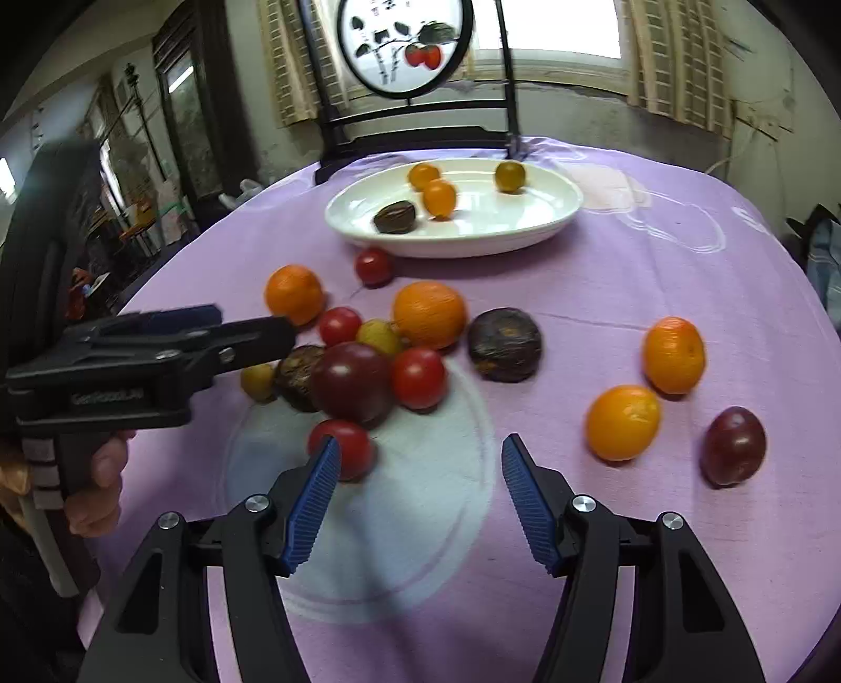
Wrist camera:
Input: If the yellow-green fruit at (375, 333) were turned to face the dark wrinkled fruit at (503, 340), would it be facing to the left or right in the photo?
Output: right
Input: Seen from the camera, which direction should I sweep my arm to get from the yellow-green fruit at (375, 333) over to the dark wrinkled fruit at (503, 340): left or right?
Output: right
